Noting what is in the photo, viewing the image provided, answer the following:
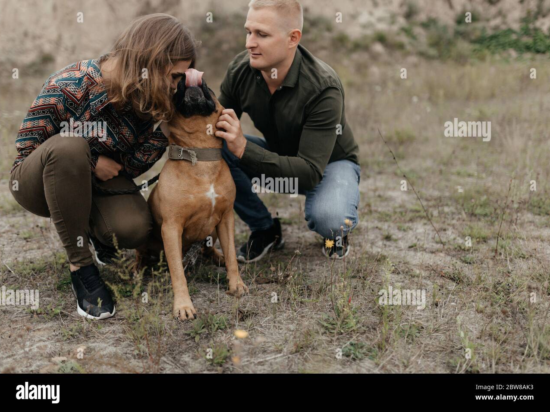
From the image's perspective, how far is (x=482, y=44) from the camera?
1178cm

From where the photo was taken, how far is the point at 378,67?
11.1 metres

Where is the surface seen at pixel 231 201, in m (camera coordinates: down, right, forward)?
(-0.03, -0.28, 3.01)

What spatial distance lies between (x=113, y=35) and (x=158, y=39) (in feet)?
33.4

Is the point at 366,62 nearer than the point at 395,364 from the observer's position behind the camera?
No

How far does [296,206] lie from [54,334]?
2.80m

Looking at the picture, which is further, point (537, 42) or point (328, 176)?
point (537, 42)

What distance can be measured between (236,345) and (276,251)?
68.5 inches

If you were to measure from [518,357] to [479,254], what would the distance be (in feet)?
4.42

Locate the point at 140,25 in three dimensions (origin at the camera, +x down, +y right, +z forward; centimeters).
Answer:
(-105, -78, 267)

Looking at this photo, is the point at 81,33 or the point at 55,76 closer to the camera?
the point at 55,76

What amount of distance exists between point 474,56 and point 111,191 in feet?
34.6

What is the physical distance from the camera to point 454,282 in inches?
126

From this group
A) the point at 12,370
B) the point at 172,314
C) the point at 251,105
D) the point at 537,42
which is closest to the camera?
the point at 12,370

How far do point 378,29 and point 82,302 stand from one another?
11.7 meters

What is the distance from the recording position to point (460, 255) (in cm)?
363

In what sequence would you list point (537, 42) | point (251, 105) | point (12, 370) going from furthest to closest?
1. point (537, 42)
2. point (251, 105)
3. point (12, 370)

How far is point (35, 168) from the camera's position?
9.12 feet

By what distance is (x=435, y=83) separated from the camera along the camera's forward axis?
8.83 meters

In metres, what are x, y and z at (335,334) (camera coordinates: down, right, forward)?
(0.71, 0.34, 2.56)

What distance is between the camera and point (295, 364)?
2.36 m

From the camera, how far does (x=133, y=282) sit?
311 cm

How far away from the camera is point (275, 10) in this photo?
3123 mm
